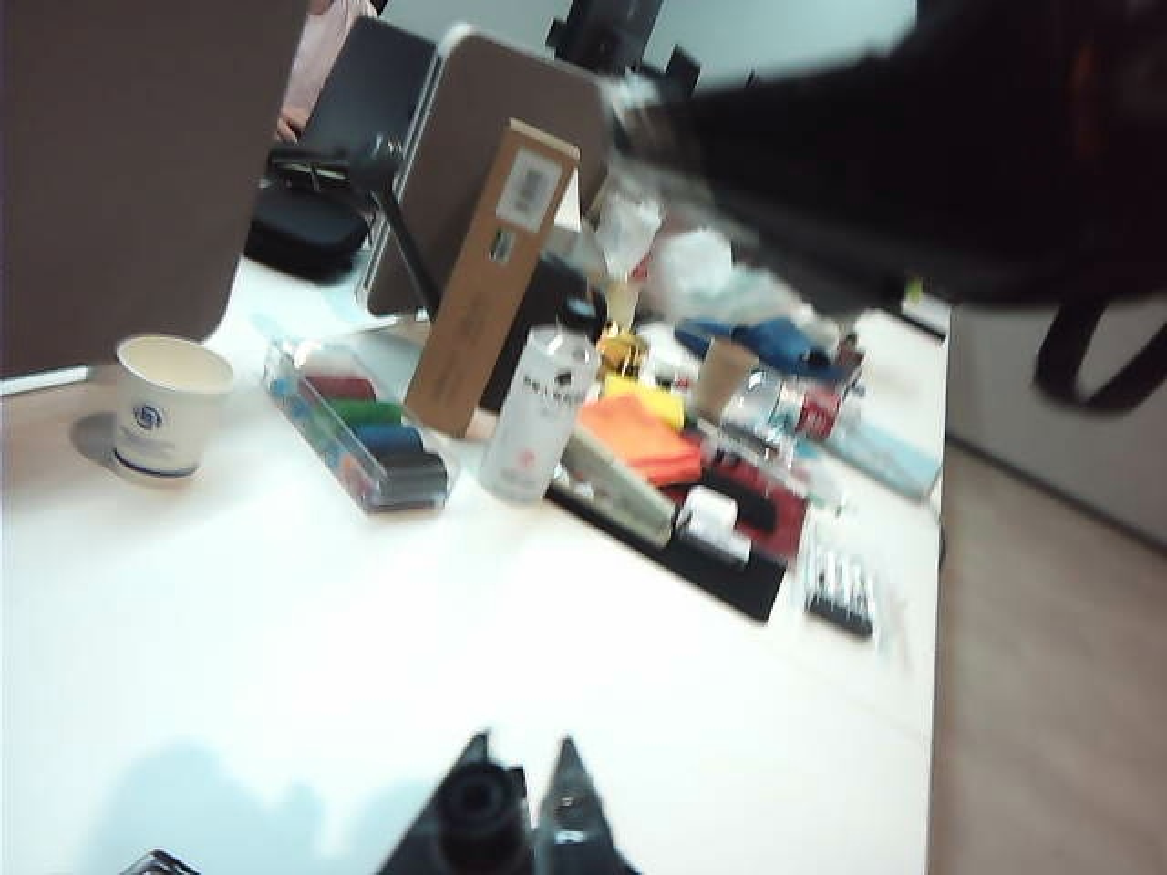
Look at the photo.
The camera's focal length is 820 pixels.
Q1. Check the length of the paper cup near 170,401. In cm, please. No need to be exact. Say it as you would aloud.
A1. Ten centimetres

Q2. which one is more distant the white bottle near 537,416 or the paper cup near 170,401
A2. The white bottle

